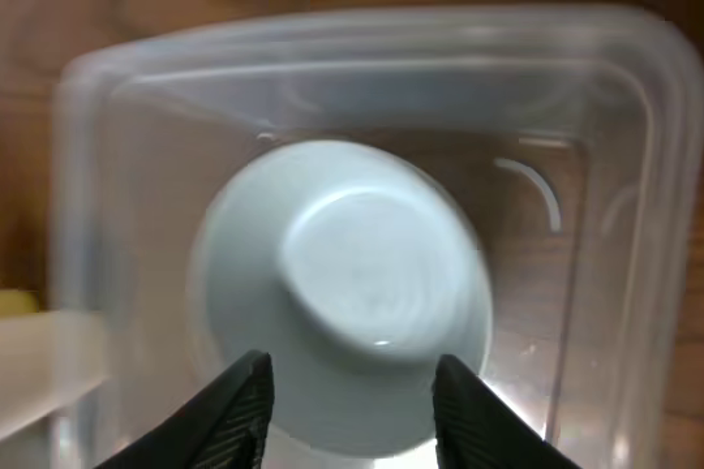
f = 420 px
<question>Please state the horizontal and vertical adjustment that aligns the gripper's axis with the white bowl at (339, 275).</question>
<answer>0.4 cm to the left and 2.5 cm down.</answer>
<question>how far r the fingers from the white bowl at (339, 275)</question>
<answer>9.7 cm.</answer>
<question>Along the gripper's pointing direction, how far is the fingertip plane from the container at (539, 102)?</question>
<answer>11.1 cm.</answer>
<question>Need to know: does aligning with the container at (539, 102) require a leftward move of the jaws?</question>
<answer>No.</answer>
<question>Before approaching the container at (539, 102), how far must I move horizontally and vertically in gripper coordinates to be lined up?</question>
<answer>7.9 cm to the right and 4.8 cm up.</answer>
